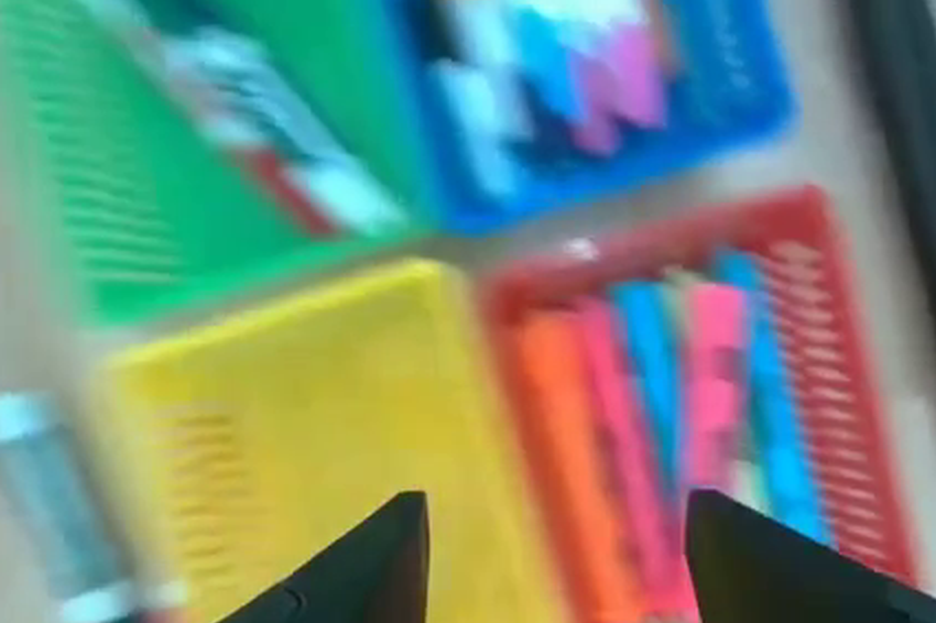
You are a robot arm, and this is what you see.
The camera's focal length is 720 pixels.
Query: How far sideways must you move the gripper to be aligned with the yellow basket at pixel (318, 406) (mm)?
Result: left 75 mm
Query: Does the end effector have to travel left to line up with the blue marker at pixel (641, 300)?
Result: no
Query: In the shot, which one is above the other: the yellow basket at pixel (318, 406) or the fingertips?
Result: the yellow basket at pixel (318, 406)
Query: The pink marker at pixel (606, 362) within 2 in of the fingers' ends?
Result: no
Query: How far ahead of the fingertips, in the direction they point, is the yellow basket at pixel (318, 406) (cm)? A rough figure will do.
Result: 16 cm
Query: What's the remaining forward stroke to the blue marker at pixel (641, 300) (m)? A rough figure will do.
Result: 0.15 m
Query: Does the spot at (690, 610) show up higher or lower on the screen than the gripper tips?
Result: lower
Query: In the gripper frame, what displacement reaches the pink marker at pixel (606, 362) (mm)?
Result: right 31 mm, down 24 mm, forward 148 mm
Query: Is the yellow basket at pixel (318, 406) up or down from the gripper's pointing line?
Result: down
